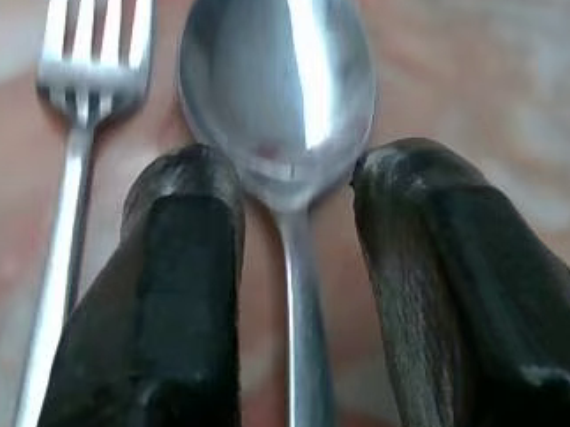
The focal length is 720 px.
Is the spoon at (276,73) at less than 70 millimeters from the camera? -> no
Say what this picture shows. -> A shiny metal spoon lies between the two dark fingers of a gripper, with a metal fork to its left on a mottled pinkish surface.
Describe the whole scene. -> Two dark gripper fingers reach in from the bottom of the view, one on each side of a silver-coloured spoon whose bowl points away from the camera. A matching metal fork lies to the left, with its tines at the top edge of the picture. Both utensils rest on a blurry surface mottled in pink, beige and whitish tones.
Estimate the camera's range to pixel (142,96). I need it in mm. -> 150 millimeters
Pixel (290,62) and pixel (415,74): how much farther off is the second one, in mm? -> 26 millimeters
Range to the fork at (83,43), in mm? -> 155 millimeters
